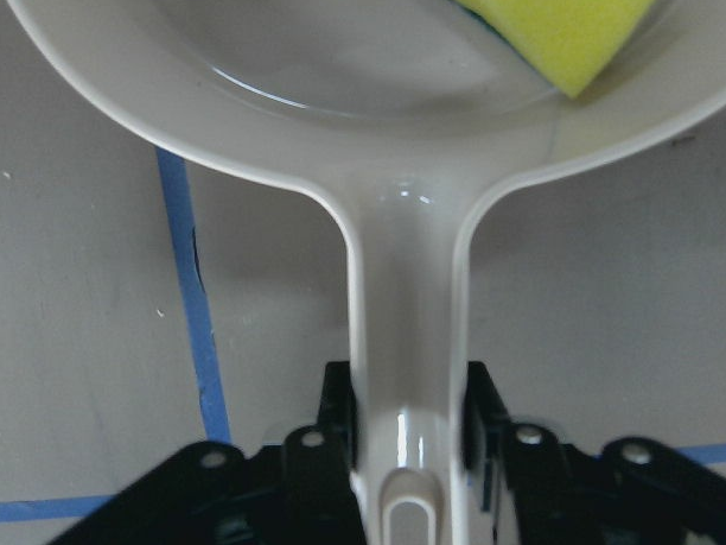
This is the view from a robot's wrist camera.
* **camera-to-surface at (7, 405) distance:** 23.4 centimetres
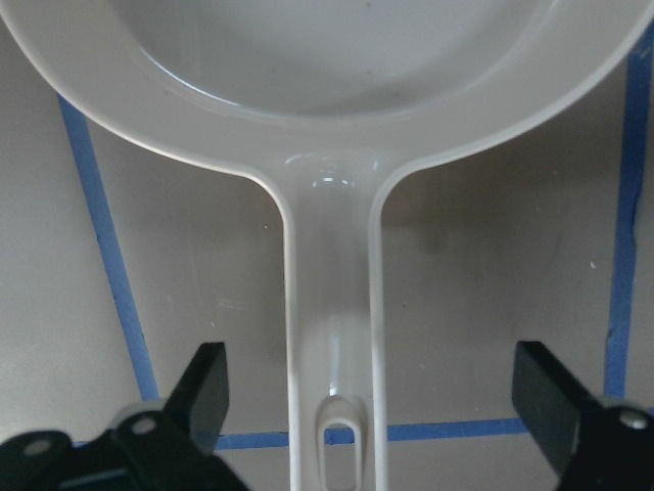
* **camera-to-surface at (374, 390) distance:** 16.8 centimetres
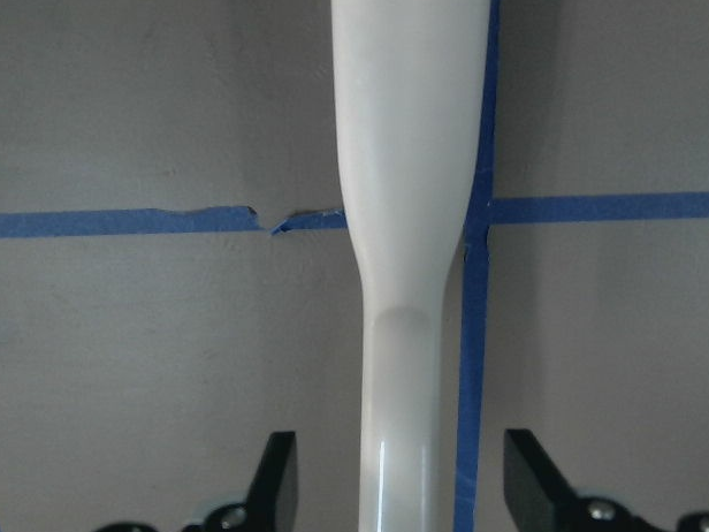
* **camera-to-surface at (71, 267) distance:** 21.5 centimetres
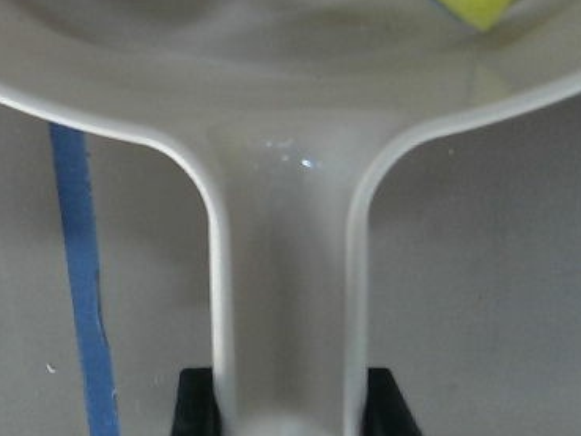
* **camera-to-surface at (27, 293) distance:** 22.4 centimetres
